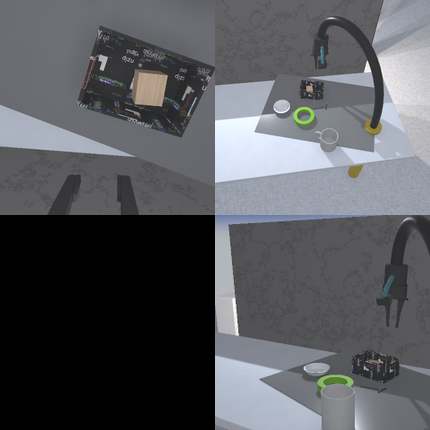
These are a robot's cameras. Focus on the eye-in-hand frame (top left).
The camera's distance to the block @ (149, 87) comes out to 22.5 cm.
The vector from the bin @ (119, 80) to the block @ (149, 87) has a length of 5.0 cm.
For the bin @ (119, 80) versus the surface at (45, 170), the deeper object is the surface at (45, 170).
The surface at (85, 42) sits 24.4 cm from the camera.
In this photo, of the surface at (156, 156) and the surface at (150, 78), the one closer to the camera is the surface at (150, 78).
Between the surface at (139, 42) and the surface at (65, 113), the one that lies farther from the camera is the surface at (65, 113).
